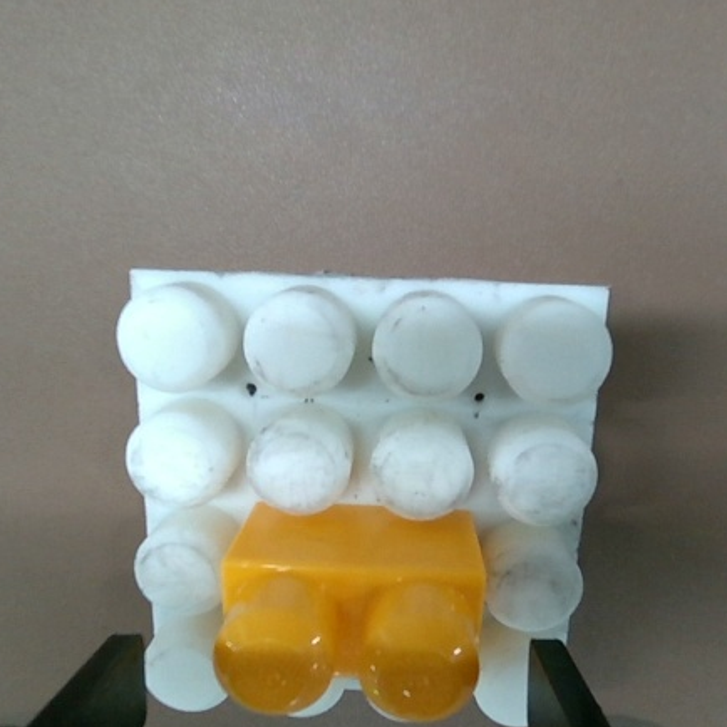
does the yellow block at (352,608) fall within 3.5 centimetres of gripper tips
yes
